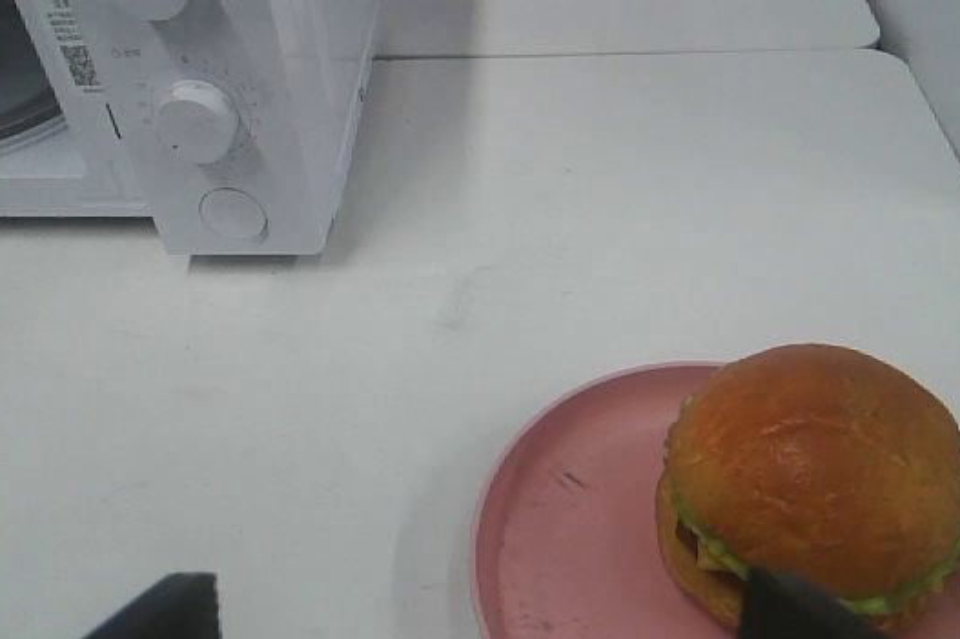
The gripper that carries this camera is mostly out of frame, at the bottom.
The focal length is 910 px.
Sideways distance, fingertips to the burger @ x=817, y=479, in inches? Right 4.6 inches.
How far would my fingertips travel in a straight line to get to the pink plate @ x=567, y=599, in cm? Approximately 27.0 centimeters.
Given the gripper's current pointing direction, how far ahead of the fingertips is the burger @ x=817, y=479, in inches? Approximately 6.7 inches.
